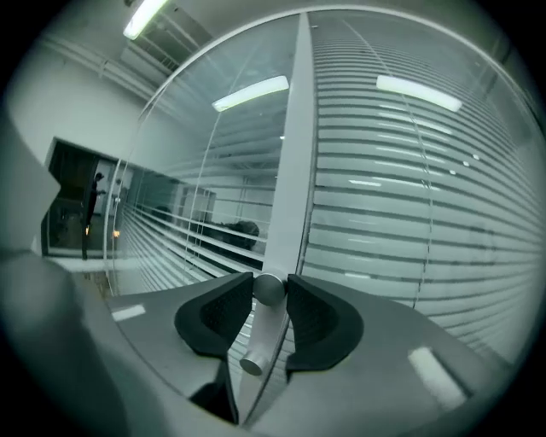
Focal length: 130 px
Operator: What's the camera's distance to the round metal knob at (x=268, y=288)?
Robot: 4.0 in
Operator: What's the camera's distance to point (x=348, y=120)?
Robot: 5.4 in
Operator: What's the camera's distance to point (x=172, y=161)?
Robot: 10.9 in
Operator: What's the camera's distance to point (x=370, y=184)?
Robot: 4.8 in
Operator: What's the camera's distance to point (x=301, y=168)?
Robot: 4.5 in
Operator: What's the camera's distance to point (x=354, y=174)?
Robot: 5.1 in
